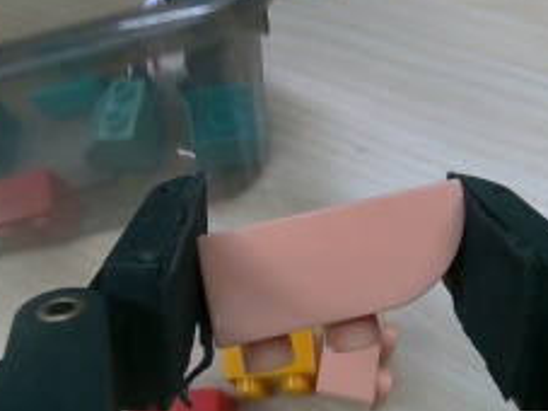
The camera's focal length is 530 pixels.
Between pixel (66, 197) and pixel (471, 119), which is nearer the lens?
=> Pixel (66, 197).
Guess how far pixel (496, 1) is from the lens. Measure in centimeters. Roughly is fine. Spell it out.
=> Twenty-eight centimetres.
Tell me how far into the scene pixel (457, 226) sits, measured from the camera. Measure in centimeters. Roughly is fine. Spell it out.
=> Nine centimetres.
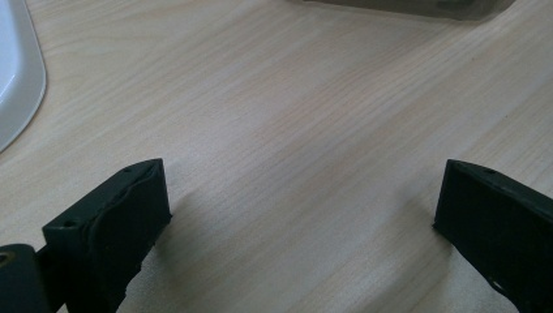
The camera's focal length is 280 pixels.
Between pixel (170, 16) and pixel (389, 108), which is nearer the lens?
=> Pixel (389, 108).
Guess how far pixel (189, 72) is from the lens. Measure in centimeters. Roughly is fine. Spell it out.
=> Thirteen centimetres.
Tell me how far into the scene pixel (410, 197) sits, measured from the camera. Measure in centimeters. Roughly is fine. Spell it out.
=> Eleven centimetres.
